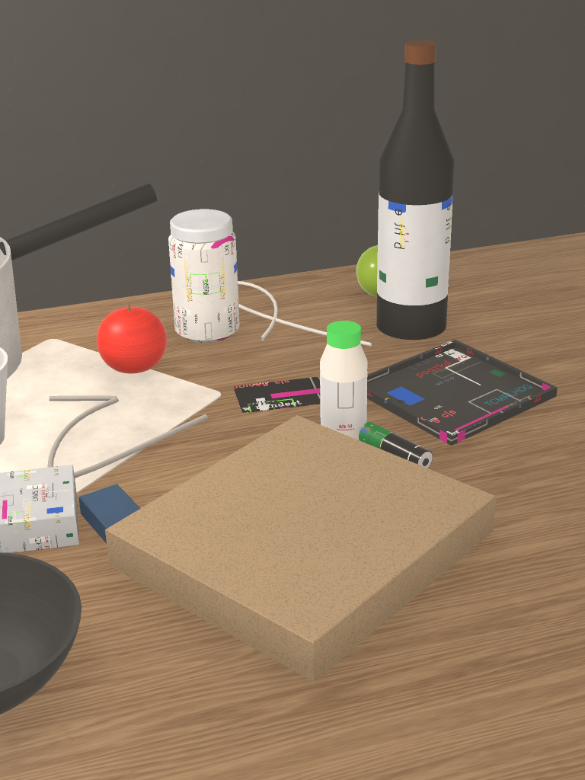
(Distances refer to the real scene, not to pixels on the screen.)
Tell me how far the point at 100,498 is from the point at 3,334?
281mm

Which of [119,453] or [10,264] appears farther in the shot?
[10,264]

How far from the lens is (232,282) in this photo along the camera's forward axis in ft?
4.08

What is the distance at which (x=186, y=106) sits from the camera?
1.60 m

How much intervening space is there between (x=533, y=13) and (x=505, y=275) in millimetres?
496

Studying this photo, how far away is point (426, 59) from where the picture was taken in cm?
114.6

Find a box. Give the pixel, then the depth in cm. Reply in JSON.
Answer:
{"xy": [302, 541], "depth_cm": 88.7}

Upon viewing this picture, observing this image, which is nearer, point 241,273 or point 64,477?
point 64,477

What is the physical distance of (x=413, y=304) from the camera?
1.24 meters

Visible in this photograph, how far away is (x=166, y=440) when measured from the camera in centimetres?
108.9

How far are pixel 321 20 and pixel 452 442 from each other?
2.515 feet

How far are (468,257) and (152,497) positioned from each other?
24.30 inches

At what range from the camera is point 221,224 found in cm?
121.5

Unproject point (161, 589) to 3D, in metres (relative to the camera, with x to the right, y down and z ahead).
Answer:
(-0.098, 0.149, 0.887)

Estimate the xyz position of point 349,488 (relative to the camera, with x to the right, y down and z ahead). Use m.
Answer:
(0.045, 0.079, 0.950)

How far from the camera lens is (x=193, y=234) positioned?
3.949ft

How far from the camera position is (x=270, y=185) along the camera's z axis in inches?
66.41
